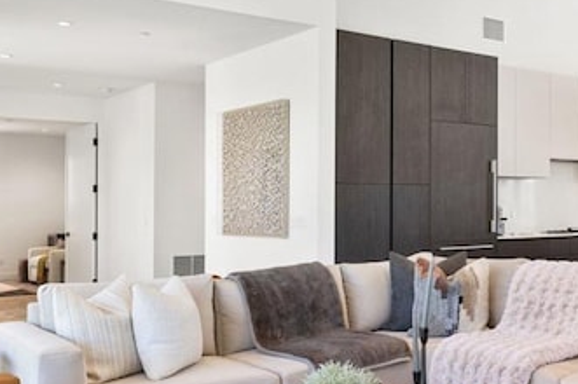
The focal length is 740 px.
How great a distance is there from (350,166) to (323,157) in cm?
25

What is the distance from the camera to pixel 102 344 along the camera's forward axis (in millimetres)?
3272

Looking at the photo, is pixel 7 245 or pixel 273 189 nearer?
pixel 273 189

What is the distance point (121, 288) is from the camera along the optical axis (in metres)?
3.57

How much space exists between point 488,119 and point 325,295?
11.5 feet

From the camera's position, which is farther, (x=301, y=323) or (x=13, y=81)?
(x=13, y=81)

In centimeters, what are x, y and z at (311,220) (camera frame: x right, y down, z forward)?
(19, 23, 592)

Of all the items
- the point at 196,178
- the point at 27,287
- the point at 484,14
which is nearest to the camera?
the point at 484,14

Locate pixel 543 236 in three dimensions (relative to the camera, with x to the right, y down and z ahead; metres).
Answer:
(2.54, 0.44, 7.19)

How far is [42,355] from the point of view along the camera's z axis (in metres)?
2.88

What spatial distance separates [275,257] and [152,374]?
314cm

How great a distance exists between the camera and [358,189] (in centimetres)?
599

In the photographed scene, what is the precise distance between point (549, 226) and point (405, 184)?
265 centimetres

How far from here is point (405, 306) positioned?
425cm

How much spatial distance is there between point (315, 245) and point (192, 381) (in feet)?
9.03

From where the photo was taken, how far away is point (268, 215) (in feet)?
21.1

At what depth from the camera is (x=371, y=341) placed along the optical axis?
3.82 meters

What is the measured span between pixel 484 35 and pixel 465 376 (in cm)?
488

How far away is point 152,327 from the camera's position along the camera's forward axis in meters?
3.33

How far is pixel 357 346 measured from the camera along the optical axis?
373 cm

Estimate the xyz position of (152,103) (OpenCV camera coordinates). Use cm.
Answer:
(-155, -101, 882)

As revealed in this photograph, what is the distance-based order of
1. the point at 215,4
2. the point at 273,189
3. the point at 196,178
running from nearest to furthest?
the point at 215,4
the point at 273,189
the point at 196,178

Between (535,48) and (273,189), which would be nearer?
(273,189)
